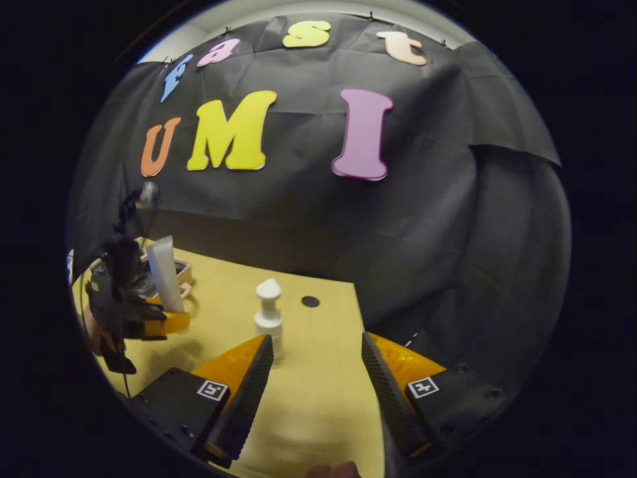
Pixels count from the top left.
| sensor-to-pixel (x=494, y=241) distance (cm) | 53.9 |
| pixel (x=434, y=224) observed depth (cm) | 66.4 |
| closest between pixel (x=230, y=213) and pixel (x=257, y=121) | pixel (x=257, y=121) |
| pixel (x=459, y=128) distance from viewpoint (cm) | 55.2 |
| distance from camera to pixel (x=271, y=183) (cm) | 65.9 |
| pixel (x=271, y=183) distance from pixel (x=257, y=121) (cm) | 24.9 |
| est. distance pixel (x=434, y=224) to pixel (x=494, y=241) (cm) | 22.4 |
